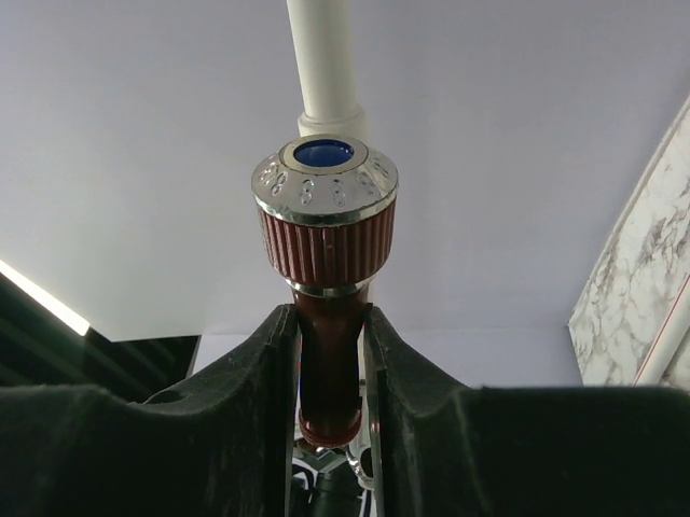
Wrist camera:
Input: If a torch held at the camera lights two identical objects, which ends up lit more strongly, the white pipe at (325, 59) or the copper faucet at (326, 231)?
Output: the copper faucet
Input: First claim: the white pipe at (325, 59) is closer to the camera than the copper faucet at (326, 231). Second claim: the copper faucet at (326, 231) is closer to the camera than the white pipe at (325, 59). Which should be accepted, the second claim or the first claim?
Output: the second claim
